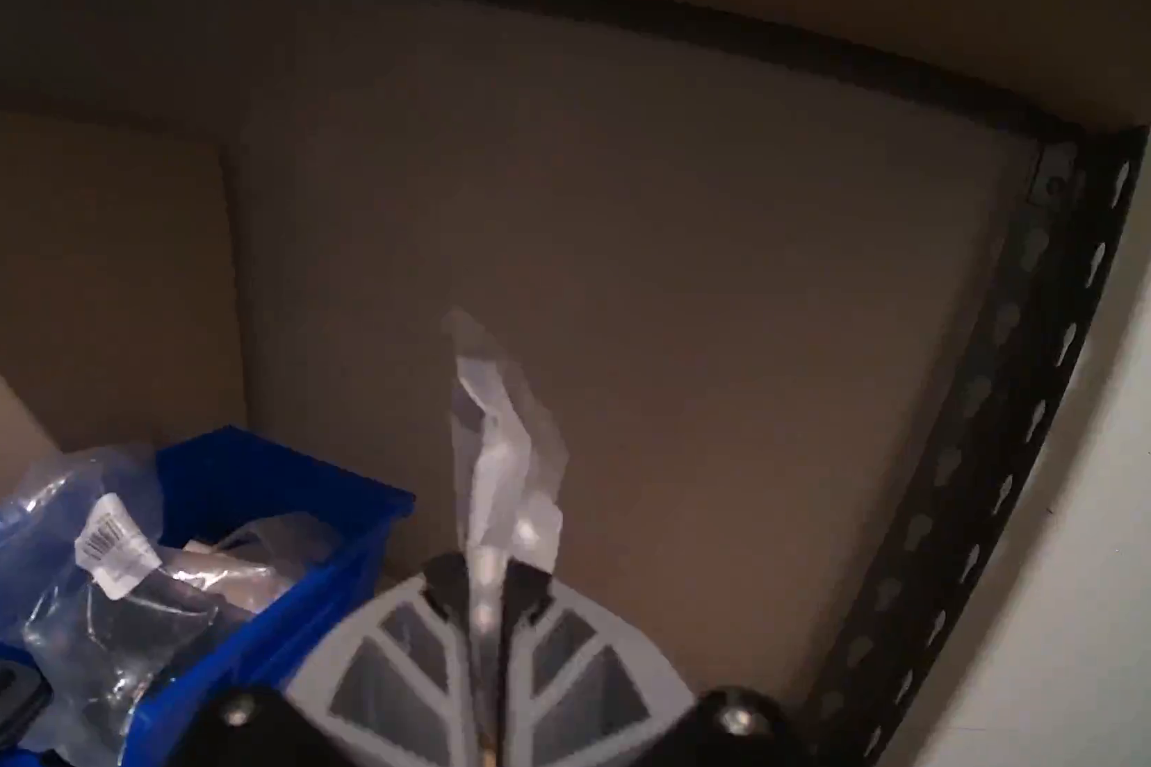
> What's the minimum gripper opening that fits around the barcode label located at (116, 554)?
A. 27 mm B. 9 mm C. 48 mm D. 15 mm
A
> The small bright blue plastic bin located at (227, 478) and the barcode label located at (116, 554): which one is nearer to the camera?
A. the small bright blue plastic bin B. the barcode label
B
